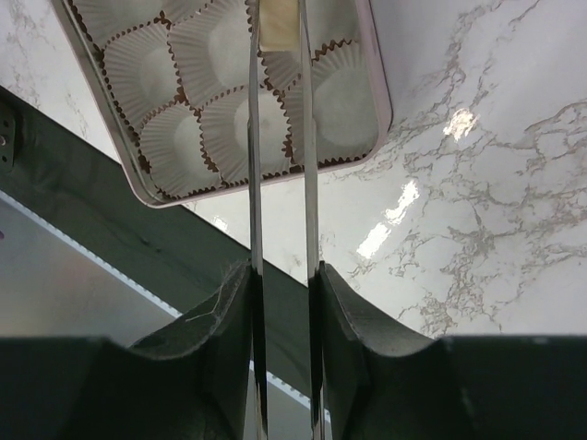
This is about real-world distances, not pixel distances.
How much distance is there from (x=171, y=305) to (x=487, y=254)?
298 millimetres

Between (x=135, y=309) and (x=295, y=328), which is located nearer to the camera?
(x=295, y=328)

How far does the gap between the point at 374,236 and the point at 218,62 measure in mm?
167

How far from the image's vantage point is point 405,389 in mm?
48

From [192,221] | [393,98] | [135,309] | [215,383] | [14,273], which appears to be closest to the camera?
[215,383]

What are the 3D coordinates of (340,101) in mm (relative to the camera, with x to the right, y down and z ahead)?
(29, -73, 222)

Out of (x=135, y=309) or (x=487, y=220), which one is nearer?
(x=487, y=220)

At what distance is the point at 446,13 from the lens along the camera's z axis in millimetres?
206

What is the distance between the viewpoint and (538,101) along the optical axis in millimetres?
208

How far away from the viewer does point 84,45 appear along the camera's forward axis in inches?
9.38

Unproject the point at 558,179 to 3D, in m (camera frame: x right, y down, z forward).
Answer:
(0.163, -0.025, 0.221)

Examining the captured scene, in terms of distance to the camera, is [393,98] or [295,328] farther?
[295,328]

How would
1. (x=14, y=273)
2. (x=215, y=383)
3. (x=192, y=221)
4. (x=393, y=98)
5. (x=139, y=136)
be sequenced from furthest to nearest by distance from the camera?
(x=14, y=273) > (x=192, y=221) > (x=139, y=136) > (x=393, y=98) > (x=215, y=383)

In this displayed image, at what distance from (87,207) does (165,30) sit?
20.5 cm

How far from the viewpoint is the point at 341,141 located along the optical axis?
23.1 centimetres

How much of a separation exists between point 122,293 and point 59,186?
129 millimetres

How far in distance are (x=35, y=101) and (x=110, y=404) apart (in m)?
0.389

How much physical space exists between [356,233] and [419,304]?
0.252 ft

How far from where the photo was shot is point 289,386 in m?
0.366

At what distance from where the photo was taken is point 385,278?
0.938 ft

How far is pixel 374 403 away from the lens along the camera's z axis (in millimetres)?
58

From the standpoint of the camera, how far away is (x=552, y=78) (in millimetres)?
202

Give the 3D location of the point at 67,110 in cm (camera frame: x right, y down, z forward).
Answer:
(-20.4, -10.0, 32.2)
